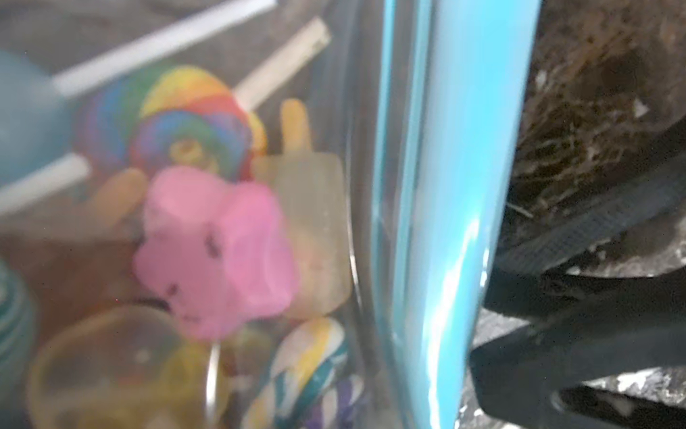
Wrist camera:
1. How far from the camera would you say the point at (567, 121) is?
Approximately 0.102 m.
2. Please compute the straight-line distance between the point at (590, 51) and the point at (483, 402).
My estimate is 0.079 m.
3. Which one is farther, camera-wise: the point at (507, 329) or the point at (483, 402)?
The point at (507, 329) is more distant.
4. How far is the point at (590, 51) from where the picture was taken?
I'd say 0.099 m.
